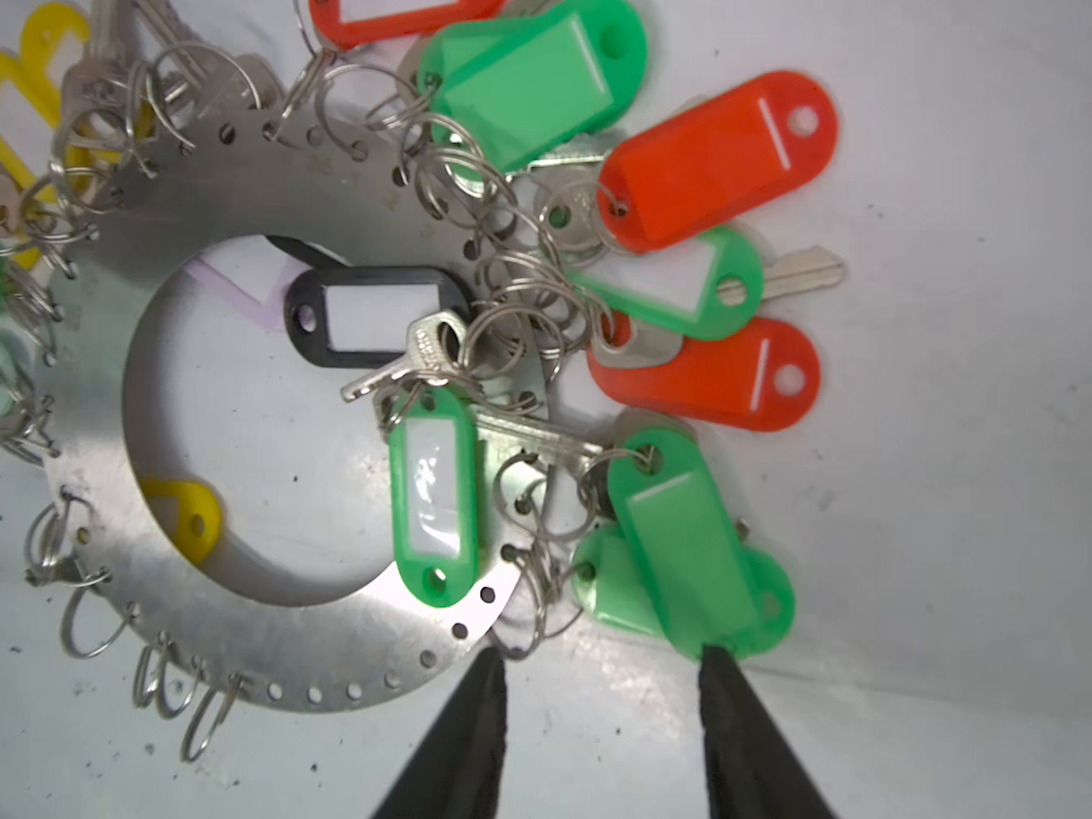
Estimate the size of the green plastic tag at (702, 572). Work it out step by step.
Physical size ~ 4.8 cm
Endpoints: (624, 459), (759, 653)
Size in the image = sqrt((759 - 624)**2 + (653 - 459)**2) = 236 px
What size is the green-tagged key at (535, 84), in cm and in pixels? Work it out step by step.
Physical size ~ 4.6 cm
Endpoints: (438, 112), (647, 52)
Size in the image = sqrt((647 - 438)**2 + (112 - 52)**2) = 217 px
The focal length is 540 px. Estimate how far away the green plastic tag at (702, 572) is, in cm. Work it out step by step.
Distance from the camera = focal length * physical size / size in the image = 540 * 4.8 / 236 = 11.0 cm
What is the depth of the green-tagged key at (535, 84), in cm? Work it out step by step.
Distance from the camera = focal length * physical size / size in the image = 540 * 4.6 / 217 = 11.4 cm
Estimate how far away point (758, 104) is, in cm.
10.5
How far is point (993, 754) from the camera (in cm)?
11.1
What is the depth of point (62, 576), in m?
0.154
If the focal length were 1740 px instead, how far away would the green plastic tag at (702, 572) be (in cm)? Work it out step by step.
Distance from the camera = focal length * physical size / size in the image = 1740 * 4.8 / 236 = 35.4 cm
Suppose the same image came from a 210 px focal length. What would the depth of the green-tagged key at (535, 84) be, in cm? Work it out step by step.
Distance from the camera = focal length * physical size / size in the image = 210 * 4.6 / 217 = 4.5 cm
